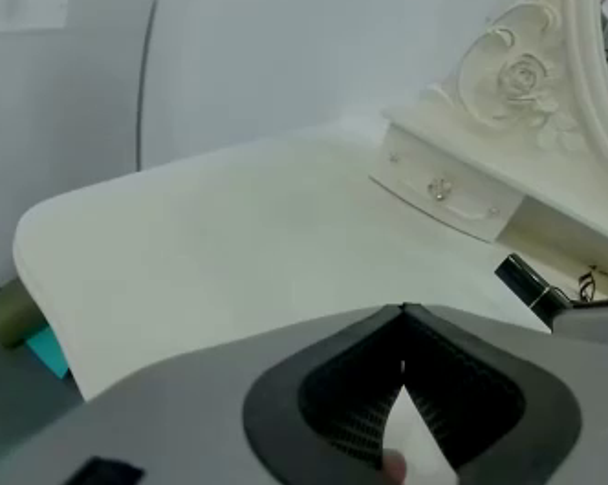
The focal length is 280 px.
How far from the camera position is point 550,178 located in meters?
0.269

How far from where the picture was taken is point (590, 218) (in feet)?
0.607

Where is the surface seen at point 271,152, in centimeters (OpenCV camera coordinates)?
(-3.9, -9.9, 31.1)

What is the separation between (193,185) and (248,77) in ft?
1.340

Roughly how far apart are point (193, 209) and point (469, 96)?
1.137ft

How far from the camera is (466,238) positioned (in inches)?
10.66

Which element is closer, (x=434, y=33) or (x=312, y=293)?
(x=312, y=293)

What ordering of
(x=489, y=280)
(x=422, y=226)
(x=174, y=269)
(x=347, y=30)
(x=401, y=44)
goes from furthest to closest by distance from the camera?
(x=347, y=30), (x=401, y=44), (x=422, y=226), (x=489, y=280), (x=174, y=269)

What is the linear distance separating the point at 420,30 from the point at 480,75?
11.7cm

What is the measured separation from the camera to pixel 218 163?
0.885 feet

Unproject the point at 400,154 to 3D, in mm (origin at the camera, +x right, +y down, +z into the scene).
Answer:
(101, -94, 277)

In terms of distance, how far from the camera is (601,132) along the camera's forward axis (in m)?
0.194

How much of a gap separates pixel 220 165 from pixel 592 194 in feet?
1.541

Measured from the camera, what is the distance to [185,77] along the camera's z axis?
650mm

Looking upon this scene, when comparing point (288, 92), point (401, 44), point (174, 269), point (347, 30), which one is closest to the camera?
point (174, 269)

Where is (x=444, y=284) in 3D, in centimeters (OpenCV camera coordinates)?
(11.3, 4.0, 21.7)

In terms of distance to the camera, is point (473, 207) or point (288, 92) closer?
point (473, 207)

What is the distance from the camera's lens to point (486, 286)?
22.1 cm

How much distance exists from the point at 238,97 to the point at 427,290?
555 mm

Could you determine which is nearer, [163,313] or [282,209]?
[163,313]

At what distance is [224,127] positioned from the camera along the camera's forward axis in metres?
0.632

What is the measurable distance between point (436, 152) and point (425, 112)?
127 mm

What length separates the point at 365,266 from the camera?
218mm
